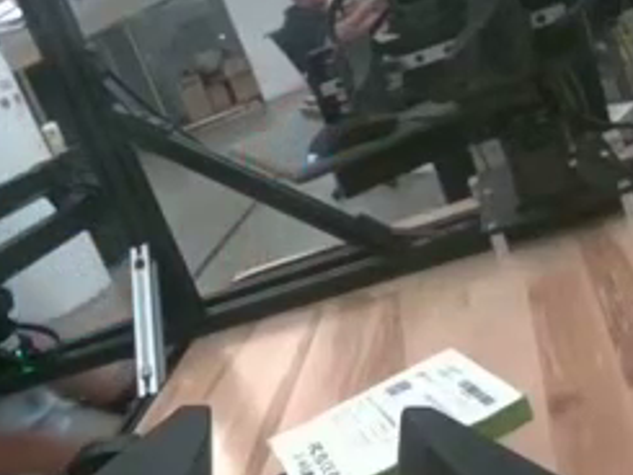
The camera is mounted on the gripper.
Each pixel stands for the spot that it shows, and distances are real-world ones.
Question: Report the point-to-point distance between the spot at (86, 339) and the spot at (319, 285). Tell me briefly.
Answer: I get 26.5 cm.

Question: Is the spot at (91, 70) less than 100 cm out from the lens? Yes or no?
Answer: yes

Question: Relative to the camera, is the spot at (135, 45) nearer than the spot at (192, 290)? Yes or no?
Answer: no

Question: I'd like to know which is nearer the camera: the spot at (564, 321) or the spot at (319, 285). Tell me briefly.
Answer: Closer: the spot at (564, 321)

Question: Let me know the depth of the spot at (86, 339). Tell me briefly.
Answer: 87.4 cm from the camera.

